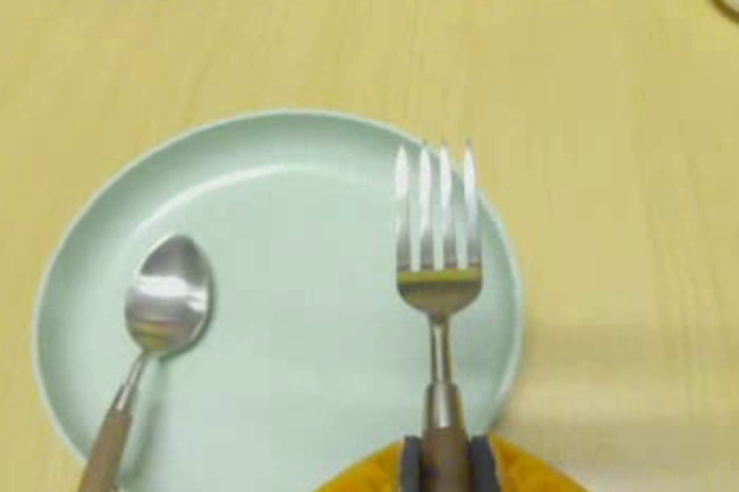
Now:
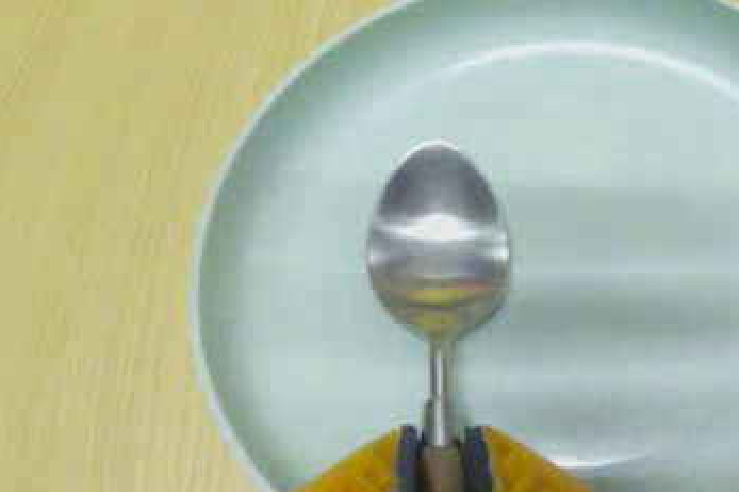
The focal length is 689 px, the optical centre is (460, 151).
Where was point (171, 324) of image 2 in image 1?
[32, 337]
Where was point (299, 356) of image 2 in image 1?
[94, 362]
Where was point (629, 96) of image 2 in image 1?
[335, 208]
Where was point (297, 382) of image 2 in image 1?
[90, 377]
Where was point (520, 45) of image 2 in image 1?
[269, 166]
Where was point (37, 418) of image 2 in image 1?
out of view
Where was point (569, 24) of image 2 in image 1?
[304, 151]
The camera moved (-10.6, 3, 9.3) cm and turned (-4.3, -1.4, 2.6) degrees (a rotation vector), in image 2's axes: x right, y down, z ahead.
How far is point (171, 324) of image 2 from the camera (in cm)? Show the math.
In image 1: (32, 337)
Lens distortion: too large to triangulate
Depth by eye ≈ 18.8 cm
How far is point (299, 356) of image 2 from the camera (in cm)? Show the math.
In image 1: (94, 362)
Lens distortion: too large to triangulate
Depth by eye ≈ 17.5 cm
